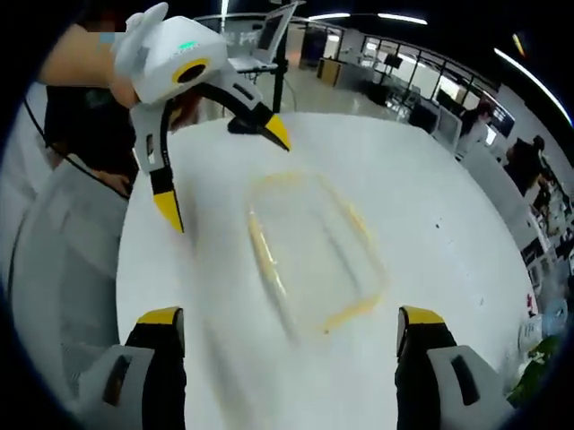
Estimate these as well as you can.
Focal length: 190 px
The depth of the container @ [315, 252] minus the depth of pixel [213, 371] comes out to 10.9 centimeters.
Looking through the camera, pixel [197, 105] is about 16.8 centimeters away.
The range from the camera to pixel [197, 125] is 44.9 centimeters.
The range from the camera to pixel [217, 290] is 20.8 centimeters.
